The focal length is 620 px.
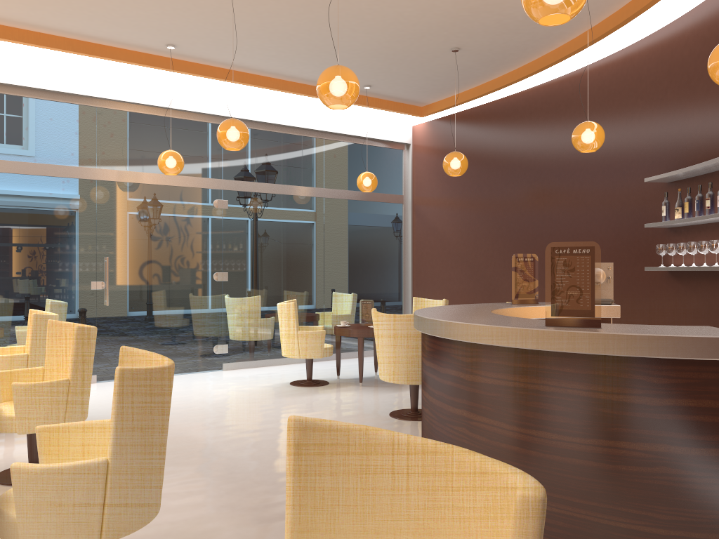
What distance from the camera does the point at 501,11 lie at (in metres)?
6.30

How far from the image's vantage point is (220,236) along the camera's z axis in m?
8.58

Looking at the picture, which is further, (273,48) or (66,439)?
(273,48)

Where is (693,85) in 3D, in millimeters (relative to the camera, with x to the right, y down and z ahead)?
(3083, -1696, 5751)

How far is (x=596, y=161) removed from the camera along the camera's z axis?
23.6 feet

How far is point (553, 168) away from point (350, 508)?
7.10m

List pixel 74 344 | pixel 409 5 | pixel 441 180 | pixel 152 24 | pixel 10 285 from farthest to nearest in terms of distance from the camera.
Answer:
1. pixel 441 180
2. pixel 10 285
3. pixel 152 24
4. pixel 409 5
5. pixel 74 344

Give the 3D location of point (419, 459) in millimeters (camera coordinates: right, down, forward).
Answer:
(136, 431, 1412)

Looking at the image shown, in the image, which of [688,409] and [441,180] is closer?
[688,409]

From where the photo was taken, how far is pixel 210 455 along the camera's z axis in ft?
15.3

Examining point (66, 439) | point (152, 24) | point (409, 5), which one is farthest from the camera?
point (152, 24)

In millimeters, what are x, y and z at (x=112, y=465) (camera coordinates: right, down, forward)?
(-921, 732, 2323)

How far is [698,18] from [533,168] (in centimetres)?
281

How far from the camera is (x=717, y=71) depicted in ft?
12.2

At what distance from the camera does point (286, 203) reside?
9151 millimetres

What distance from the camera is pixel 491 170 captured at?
29.2 ft

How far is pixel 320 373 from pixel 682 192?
4.86m

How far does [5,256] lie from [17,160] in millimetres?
1116

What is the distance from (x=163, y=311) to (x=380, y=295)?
3523 mm

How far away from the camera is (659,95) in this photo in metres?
6.24

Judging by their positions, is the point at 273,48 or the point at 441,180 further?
the point at 441,180

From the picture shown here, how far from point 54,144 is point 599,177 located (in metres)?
6.40

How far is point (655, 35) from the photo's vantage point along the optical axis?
6.31m
